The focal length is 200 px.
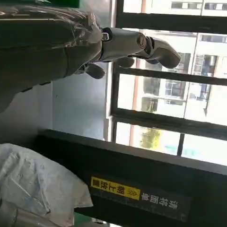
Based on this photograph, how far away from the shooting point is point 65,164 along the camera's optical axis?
0.378 metres

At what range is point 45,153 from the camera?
15.41 inches

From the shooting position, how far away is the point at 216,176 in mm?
274

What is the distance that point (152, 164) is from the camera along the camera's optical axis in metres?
0.311

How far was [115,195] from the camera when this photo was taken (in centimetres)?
34.3

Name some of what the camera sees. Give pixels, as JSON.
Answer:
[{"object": "parcel", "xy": [35, 182]}]

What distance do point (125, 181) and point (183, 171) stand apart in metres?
0.097

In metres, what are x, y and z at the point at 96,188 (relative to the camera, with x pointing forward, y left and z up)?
(0.357, 0.029, -0.132)

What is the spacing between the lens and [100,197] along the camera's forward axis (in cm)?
35.5

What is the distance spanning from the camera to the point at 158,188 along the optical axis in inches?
12.23

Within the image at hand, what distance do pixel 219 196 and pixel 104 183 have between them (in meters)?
0.181

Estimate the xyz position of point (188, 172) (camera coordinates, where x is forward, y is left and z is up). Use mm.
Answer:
(289, -111, -87)

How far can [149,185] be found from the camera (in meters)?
0.317

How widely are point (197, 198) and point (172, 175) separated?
0.158ft
